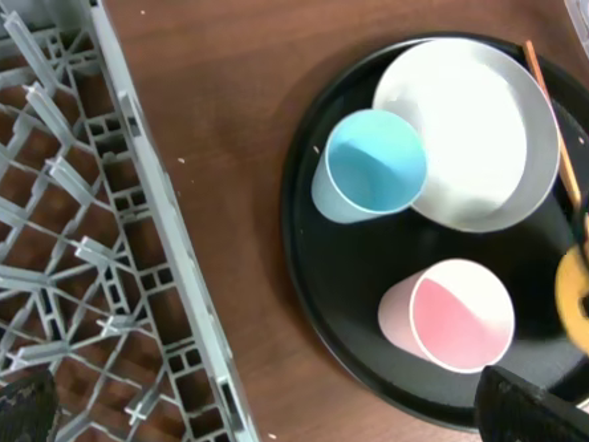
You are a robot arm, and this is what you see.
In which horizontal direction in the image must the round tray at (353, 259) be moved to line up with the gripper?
left
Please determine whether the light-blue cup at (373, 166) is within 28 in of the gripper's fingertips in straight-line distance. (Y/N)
Y
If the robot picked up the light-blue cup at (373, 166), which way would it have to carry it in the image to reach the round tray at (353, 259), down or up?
down
